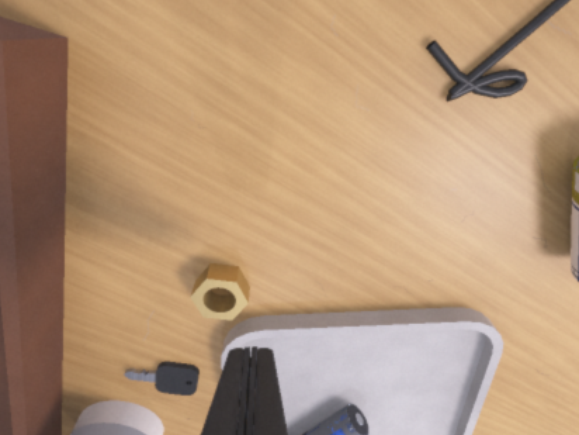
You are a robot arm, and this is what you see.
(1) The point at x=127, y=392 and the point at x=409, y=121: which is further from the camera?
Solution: The point at x=127, y=392
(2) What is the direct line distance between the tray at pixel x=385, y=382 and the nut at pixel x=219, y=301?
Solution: 12.4 centimeters
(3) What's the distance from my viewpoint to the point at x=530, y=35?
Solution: 13.8 centimeters
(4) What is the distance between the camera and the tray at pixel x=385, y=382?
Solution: 22.9 centimeters
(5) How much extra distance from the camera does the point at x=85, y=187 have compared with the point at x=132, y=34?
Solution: 2.9 centimeters
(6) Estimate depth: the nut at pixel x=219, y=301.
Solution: 18.9 centimeters
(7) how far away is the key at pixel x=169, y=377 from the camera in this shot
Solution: 21.9 centimeters
